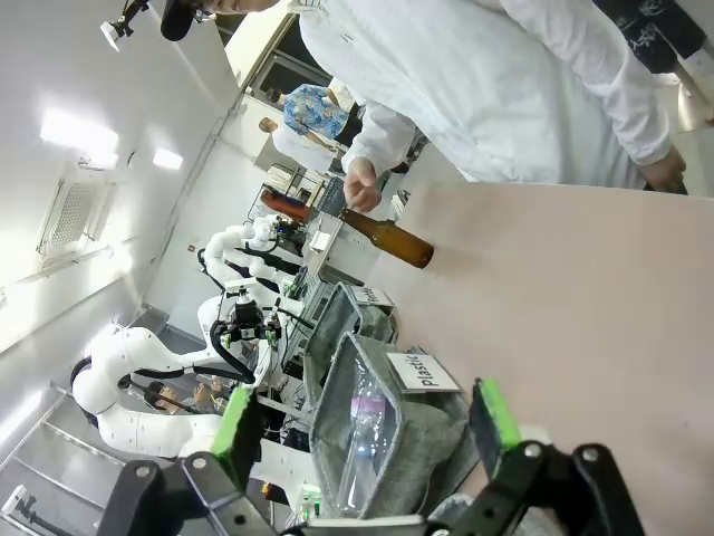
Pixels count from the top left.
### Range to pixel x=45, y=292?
248.0 cm.

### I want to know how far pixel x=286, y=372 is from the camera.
258.3 cm.

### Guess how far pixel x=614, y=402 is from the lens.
28.2 cm.

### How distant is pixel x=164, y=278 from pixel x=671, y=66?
567.9 cm.

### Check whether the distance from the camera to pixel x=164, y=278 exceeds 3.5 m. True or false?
True.

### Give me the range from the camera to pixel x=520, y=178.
59.9 cm.

